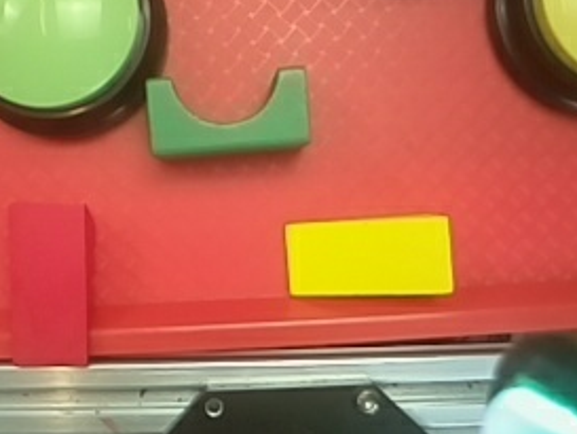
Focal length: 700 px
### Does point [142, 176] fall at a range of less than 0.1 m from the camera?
No

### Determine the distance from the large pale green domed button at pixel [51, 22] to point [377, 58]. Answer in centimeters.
13.0 cm

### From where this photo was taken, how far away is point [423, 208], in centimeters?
29.1 cm

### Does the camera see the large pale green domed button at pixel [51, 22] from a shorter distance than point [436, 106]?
Yes

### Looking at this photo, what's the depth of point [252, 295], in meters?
0.287 m

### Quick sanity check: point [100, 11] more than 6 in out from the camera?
Yes

